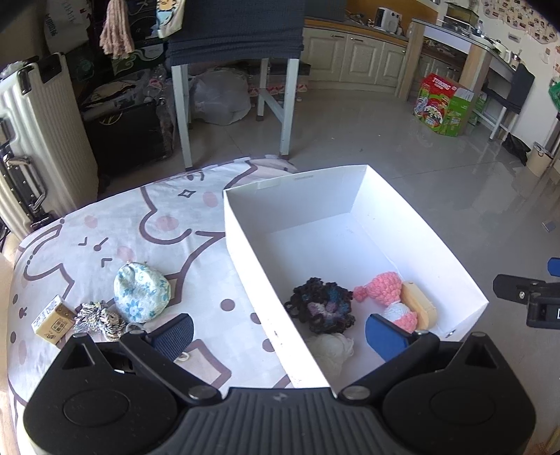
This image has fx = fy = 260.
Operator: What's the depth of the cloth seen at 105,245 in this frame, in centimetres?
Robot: The cloth seen at 105,245 appears at a camera distance of 41.4 centimetres.
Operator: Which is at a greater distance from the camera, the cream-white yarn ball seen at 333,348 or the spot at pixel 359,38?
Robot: When the cream-white yarn ball seen at 333,348 and the spot at pixel 359,38 are compared by camera distance, the farther is the spot at pixel 359,38.
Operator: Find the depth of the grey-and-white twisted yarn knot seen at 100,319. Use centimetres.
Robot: Seen from the camera, the grey-and-white twisted yarn knot seen at 100,319 lies at a depth of 29.7 centimetres.
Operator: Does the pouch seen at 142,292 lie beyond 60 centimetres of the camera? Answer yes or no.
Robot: no
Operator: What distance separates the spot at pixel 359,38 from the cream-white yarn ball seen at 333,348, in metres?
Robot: Going straight from the spot at pixel 359,38 to the cream-white yarn ball seen at 333,348 covers 1.886 metres.
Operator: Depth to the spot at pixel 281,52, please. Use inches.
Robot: The depth of the spot at pixel 281,52 is 22.3 inches.
